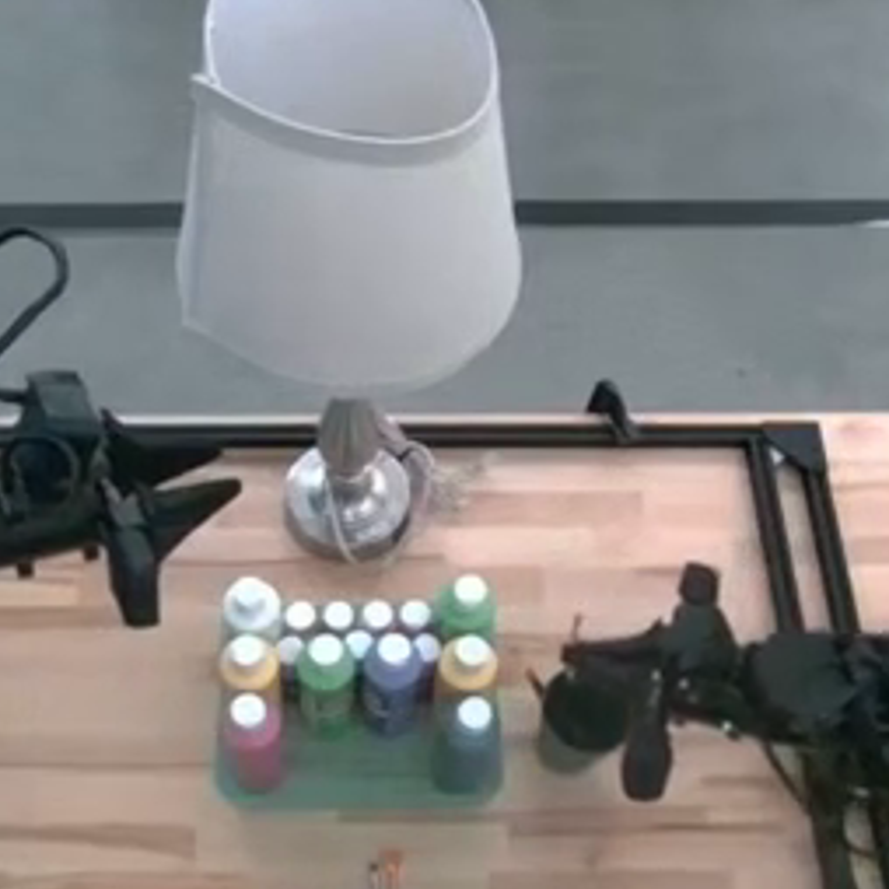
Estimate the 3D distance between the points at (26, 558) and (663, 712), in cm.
48.2
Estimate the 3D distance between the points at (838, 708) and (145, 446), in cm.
47.7
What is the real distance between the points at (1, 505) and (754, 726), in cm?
55.1
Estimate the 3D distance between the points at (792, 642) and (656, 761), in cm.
12.9
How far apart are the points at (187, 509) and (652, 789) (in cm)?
40.7
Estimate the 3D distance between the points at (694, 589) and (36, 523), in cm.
50.5
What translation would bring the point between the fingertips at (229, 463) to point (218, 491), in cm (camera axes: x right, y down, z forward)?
-0.5, 2.0, -2.3
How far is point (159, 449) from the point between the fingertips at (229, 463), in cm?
4.5
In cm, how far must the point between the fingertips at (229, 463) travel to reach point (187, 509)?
4.9
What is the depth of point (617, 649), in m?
0.873
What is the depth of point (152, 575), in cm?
62.2
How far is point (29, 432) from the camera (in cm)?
63.8
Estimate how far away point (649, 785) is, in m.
0.818
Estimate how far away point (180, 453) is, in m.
0.718
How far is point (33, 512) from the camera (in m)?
0.652
